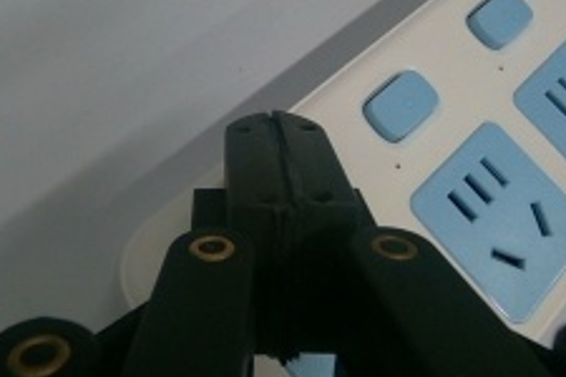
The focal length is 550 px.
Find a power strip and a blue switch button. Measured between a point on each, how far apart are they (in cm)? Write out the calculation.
Power strip: pixel (509, 119), depth ≈ 13.1 cm
Blue switch button: pixel (398, 106), depth ≈ 12.6 cm
Gap in the image plane ≈ 2.8 cm
Depth gap = 13.1 − 12.6 = 0.5 cm
Straight-line distance = √(gap in the image plane² + depth gap²) = √(2.8² + 0.5²) = 2.8 cm
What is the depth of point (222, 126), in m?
0.147
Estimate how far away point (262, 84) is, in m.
0.154
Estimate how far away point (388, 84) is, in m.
0.129
